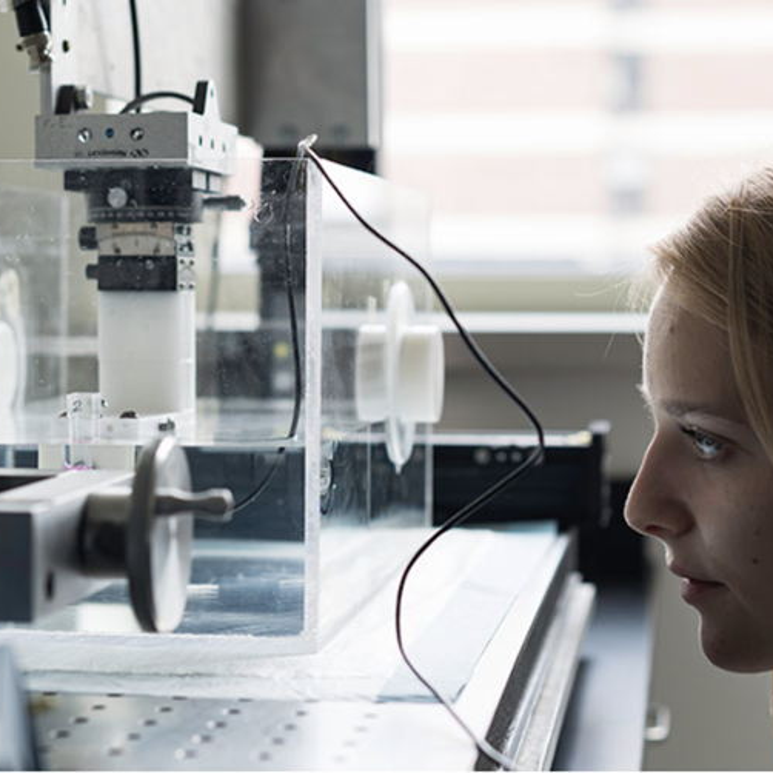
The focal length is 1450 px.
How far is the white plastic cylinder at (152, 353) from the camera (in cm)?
94.7
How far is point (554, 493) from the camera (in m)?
1.573
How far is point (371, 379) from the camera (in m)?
1.170
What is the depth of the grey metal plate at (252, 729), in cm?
73.7
